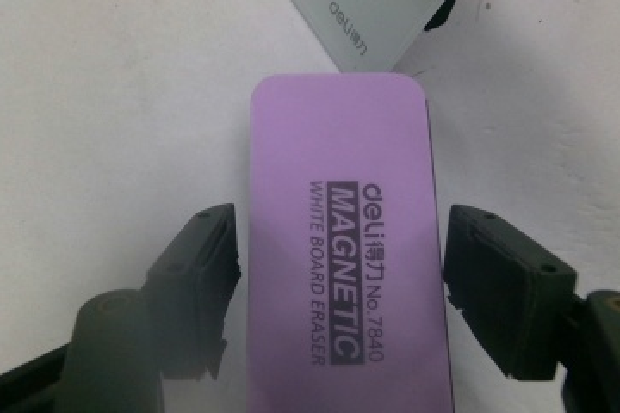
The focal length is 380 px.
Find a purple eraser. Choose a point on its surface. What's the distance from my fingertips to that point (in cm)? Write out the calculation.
Where the fingertips would meet: at (337, 228), depth ≈ 11.2 cm
Purple eraser: at (347, 334), depth ≈ 7.9 cm
Ahead = object depth - fingertip depth = 7.9 - 11.2 = -3.3 cm
Right of the fingertips ≈ -0.1 cm
Down from the fingertips ≈ 2.1 cm
Total distance = sqrt(ahead^2 + right^2 + down^2) = sqrt((-3.3)^2 + (-0.1)^2 + 2.1^2) = 3.9 cm
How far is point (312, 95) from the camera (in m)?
0.090
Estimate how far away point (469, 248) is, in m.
0.080
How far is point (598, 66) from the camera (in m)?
0.141
